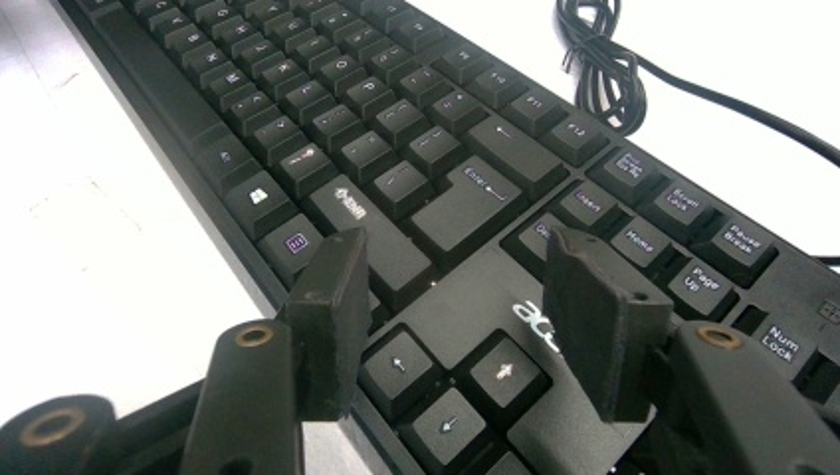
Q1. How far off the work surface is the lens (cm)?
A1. 12.8

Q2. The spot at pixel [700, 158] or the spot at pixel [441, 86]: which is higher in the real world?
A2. spot at pixel [441, 86]

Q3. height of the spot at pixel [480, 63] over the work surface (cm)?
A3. 2.3

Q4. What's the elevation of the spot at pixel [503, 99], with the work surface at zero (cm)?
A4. 2.2

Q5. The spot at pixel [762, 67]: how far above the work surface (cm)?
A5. 0.0

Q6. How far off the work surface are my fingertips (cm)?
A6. 3.1

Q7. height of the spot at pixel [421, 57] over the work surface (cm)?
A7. 1.9

